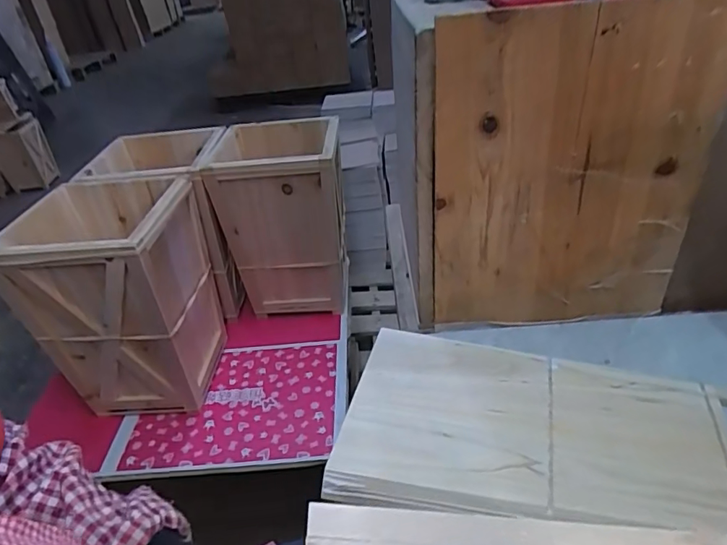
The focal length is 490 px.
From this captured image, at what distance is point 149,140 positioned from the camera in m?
1.084

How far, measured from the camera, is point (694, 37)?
1.450 feet

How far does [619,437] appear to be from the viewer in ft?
1.538

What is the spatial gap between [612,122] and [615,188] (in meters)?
0.075

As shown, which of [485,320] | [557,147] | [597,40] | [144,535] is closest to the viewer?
[144,535]

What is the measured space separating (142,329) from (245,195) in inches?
12.29

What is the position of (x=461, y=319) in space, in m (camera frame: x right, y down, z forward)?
(0.127, 0.060, 0.637)

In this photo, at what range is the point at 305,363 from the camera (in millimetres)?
1004

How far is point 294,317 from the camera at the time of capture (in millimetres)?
1141

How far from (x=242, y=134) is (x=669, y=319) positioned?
0.875 meters

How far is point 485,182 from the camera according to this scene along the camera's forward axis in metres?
0.529

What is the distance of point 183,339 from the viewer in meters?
0.937

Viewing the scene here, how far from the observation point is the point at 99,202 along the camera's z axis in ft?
2.942

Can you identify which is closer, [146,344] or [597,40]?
[597,40]

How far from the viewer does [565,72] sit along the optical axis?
465mm

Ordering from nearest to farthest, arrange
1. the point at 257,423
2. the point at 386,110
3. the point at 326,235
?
the point at 257,423 → the point at 326,235 → the point at 386,110

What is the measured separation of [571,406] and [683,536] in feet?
1.046

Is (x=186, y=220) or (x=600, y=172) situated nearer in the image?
(x=600, y=172)

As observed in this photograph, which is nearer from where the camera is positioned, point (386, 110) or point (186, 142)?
point (186, 142)

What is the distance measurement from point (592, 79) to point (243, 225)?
703mm

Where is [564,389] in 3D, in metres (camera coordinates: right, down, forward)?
(0.212, 0.124, 0.518)

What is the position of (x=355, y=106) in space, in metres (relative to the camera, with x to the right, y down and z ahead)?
(-0.029, -0.645, 1.907)

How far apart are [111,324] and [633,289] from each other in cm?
75.7
